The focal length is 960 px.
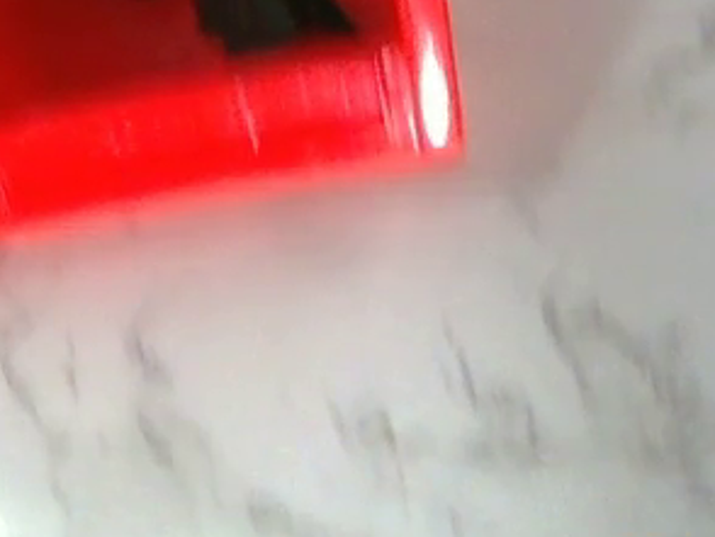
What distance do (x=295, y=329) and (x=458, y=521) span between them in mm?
58

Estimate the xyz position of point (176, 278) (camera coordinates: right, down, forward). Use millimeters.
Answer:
(-47, 2, 242)

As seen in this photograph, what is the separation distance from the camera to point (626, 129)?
0.779 feet

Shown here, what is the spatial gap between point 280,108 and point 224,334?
0.062 m

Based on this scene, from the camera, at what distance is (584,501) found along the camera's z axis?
0.218 metres

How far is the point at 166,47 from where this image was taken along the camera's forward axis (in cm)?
25.5

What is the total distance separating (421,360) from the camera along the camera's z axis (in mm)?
229

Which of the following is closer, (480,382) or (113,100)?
(113,100)

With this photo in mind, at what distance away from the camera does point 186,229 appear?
24.5 cm

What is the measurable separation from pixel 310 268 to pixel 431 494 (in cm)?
6.1

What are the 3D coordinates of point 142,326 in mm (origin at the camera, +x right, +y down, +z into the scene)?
(-55, 15, 240)

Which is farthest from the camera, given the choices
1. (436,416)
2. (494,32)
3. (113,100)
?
(494,32)

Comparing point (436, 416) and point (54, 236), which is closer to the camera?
point (436, 416)

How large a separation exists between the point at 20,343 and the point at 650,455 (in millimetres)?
155

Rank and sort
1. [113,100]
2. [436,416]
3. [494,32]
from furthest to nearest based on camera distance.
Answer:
[494,32], [436,416], [113,100]

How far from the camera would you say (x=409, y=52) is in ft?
0.643

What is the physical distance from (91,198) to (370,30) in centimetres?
8.5

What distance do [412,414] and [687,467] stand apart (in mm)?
60

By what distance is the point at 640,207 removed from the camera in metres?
0.232

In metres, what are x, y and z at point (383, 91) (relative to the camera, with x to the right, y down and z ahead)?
(0.005, -0.038, 0.203)

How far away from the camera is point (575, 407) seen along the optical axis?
223 mm

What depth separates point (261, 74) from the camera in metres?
0.202
